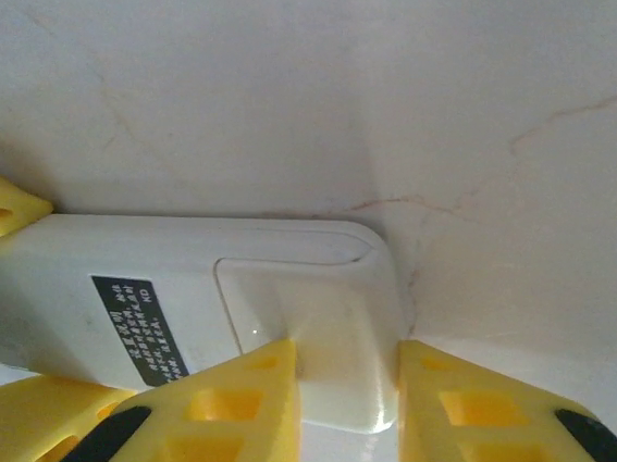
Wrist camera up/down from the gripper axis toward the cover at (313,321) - up
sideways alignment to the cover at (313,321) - left by 8 mm
